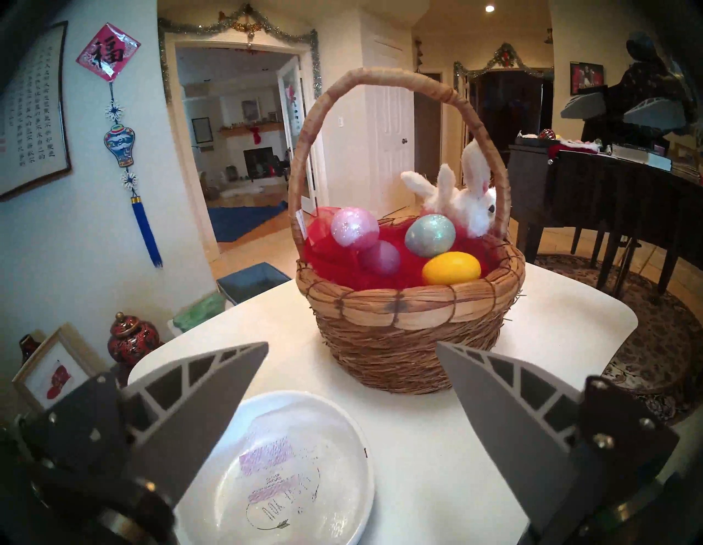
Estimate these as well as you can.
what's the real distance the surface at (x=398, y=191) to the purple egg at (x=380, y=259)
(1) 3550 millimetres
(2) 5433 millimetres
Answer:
1
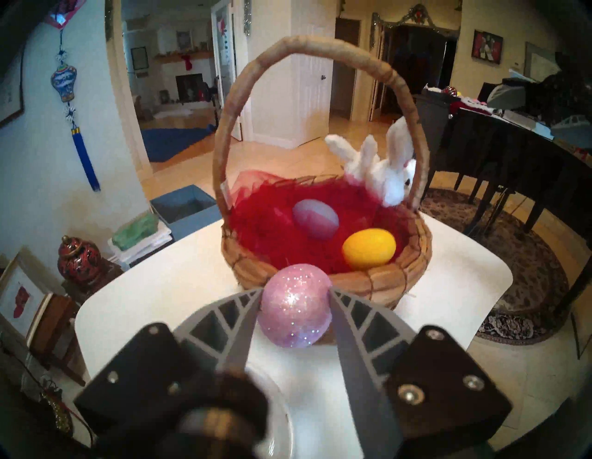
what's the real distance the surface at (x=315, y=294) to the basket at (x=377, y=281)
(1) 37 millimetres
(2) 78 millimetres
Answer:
2
